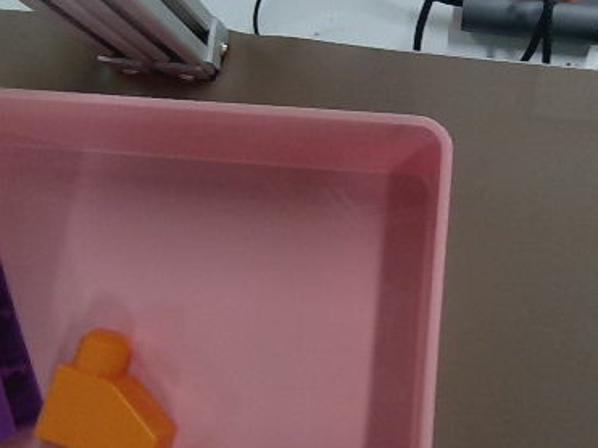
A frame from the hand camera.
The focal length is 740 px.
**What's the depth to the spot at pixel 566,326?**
approx. 38.5 cm

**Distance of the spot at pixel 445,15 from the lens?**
approx. 51.3 cm

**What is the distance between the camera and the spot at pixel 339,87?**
approx. 41.9 cm

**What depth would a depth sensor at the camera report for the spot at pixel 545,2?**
approx. 41.1 cm

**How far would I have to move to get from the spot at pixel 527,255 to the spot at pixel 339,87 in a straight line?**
approx. 14.0 cm

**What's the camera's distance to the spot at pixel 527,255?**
approx. 39.2 cm

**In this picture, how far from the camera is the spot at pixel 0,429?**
approx. 40.8 cm

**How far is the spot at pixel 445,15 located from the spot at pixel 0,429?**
approx. 37.3 cm

